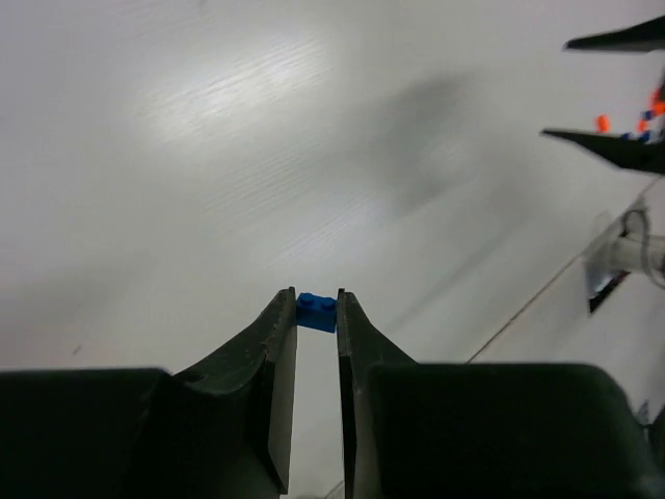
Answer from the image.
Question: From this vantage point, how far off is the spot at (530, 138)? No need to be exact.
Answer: The spot at (530, 138) sits about 51 centimetres away.

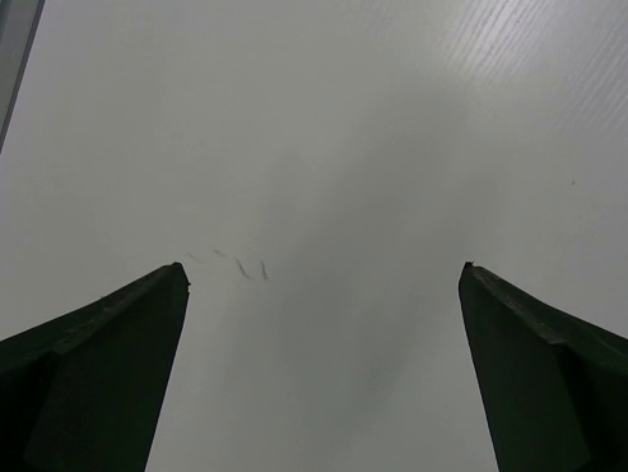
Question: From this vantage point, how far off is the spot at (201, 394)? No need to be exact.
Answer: The spot at (201, 394) sits about 42 centimetres away.

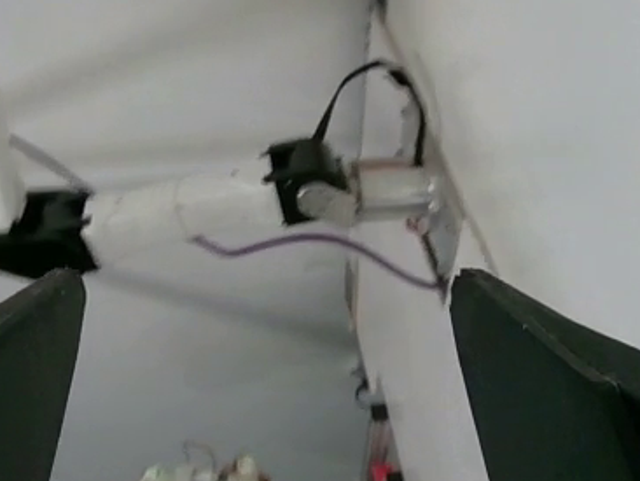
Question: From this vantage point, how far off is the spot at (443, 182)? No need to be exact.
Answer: The spot at (443, 182) sits about 67 centimetres away.

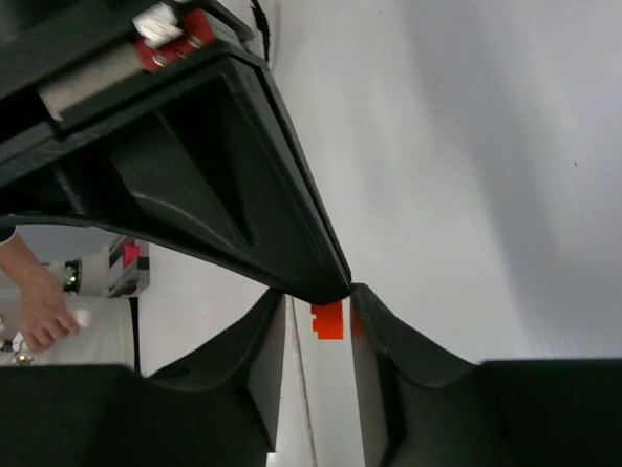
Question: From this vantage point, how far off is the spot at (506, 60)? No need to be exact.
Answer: The spot at (506, 60) sits about 28 centimetres away.

